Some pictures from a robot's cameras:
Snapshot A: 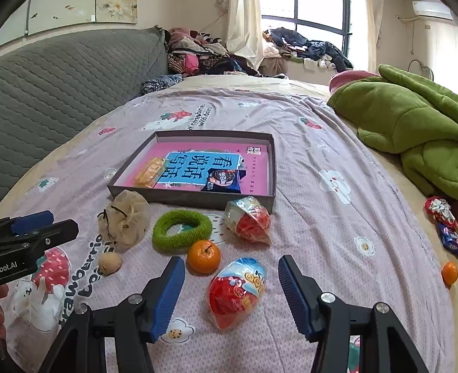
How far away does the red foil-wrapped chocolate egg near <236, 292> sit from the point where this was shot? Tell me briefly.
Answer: It's roughly 0.147 meters from the lens.
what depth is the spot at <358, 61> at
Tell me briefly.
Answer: Around 1.966 meters.
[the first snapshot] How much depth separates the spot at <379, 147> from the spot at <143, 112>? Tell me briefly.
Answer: 0.237 meters more distance.
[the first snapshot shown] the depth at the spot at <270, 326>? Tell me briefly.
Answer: Depth: 0.159 meters.
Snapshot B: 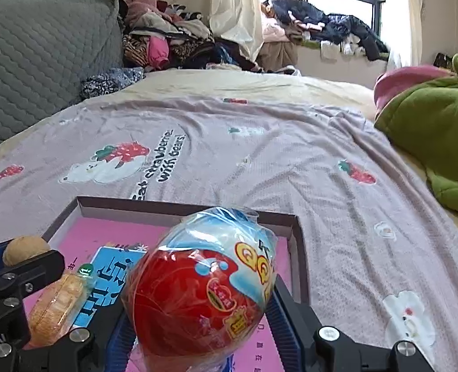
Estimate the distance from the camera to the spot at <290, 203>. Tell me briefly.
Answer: Close to 0.389 meters.
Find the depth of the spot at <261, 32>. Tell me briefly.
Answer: It's 2.129 meters away.
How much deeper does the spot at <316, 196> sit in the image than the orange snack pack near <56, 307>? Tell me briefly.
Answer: Roughly 0.203 meters.
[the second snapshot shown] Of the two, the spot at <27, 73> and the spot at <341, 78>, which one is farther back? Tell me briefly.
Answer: It would be the spot at <341, 78>.
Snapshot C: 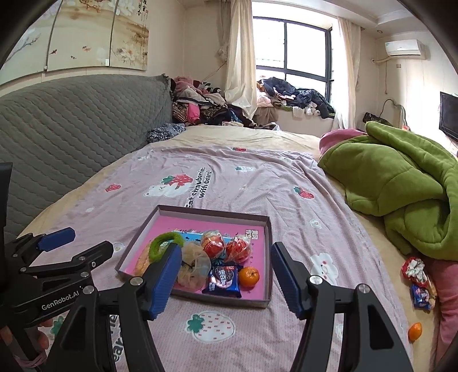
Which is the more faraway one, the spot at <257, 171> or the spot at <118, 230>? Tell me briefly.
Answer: The more distant is the spot at <257, 171>.
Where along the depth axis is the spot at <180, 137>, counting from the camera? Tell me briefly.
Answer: About 1.230 meters.
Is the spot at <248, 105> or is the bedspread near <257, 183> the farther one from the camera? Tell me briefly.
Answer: Probably the spot at <248, 105>.
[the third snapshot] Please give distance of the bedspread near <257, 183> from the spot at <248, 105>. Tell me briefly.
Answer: Straight line: 1.949 meters.
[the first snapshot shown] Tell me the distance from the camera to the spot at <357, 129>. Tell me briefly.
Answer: Looks like 0.584 meters.
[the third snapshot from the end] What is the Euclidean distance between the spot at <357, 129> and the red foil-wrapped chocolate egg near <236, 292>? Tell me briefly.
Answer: Looks like 0.703 meters.
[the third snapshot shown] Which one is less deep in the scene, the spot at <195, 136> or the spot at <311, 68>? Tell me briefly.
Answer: It's the spot at <195, 136>.
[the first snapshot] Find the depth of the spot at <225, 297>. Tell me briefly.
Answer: Looks like 0.146 meters.
